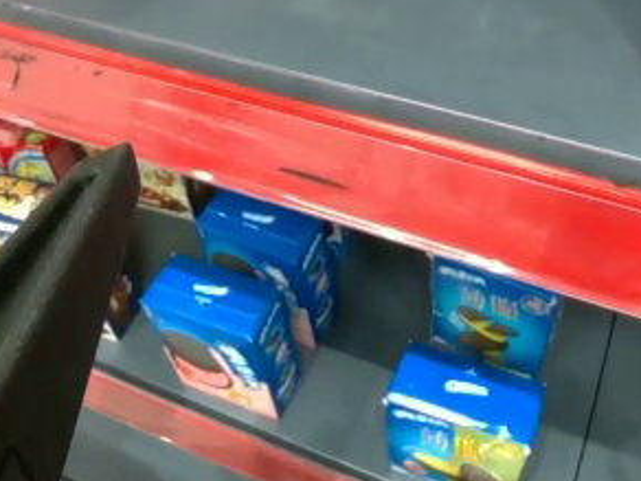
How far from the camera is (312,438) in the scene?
597 millimetres

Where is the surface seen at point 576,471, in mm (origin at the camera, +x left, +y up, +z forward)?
(-199, -179, 556)

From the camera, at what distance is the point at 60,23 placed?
0.287 metres

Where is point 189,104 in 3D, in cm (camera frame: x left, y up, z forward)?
(4.8, 5.1, 26.6)

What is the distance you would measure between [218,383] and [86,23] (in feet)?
1.229

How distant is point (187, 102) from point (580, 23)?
5.77 inches

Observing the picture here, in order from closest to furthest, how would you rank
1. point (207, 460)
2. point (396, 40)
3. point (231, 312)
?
point (396, 40) → point (231, 312) → point (207, 460)

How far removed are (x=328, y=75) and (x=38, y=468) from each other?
0.184 meters

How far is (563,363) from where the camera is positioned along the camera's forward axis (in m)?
0.604

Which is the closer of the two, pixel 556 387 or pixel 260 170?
pixel 260 170

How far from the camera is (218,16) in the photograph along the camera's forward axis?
0.277 m

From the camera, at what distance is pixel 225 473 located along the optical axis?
25.59 inches

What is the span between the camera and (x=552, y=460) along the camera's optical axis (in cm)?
56.4

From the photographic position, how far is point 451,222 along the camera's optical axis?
0.243 m

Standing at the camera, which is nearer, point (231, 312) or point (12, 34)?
point (12, 34)

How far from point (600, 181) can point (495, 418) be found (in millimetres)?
272

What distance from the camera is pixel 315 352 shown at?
0.632 m

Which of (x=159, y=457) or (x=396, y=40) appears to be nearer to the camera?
(x=396, y=40)

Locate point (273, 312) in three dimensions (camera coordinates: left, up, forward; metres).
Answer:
(0.034, -0.053, 0.541)

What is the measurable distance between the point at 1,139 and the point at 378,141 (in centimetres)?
55.4

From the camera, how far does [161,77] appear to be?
0.265m

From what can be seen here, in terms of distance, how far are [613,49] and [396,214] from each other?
9.5cm

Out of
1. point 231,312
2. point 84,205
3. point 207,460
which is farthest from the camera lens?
point 207,460
